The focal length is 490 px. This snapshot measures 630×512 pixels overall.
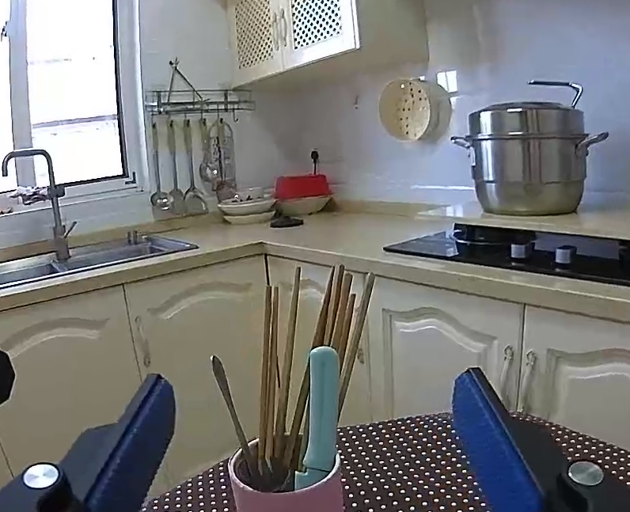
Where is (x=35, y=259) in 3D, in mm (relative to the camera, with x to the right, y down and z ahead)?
(-918, 12, 1417)

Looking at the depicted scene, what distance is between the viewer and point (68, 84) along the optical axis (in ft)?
5.176

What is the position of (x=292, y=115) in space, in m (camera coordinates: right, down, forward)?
(-0.097, -0.603, 2.044)

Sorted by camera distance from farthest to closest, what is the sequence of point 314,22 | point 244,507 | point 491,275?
point 314,22 > point 491,275 > point 244,507

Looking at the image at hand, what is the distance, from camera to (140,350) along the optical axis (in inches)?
46.43

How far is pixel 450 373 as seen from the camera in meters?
0.945

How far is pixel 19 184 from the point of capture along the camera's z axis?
1461mm

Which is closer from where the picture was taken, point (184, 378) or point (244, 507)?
point (244, 507)

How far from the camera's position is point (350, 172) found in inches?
74.39

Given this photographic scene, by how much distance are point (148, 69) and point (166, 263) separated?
0.870 m

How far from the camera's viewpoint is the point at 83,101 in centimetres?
162.7

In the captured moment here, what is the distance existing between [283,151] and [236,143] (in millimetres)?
228

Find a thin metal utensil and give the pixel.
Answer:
(230,405)

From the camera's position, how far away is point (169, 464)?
1.263 meters

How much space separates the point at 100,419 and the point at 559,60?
154.9cm

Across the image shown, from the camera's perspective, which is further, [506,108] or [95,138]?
[95,138]

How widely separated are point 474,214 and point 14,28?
1.645 meters

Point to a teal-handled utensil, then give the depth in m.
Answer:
(321, 413), 0.330 m

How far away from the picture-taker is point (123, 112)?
169.9 centimetres
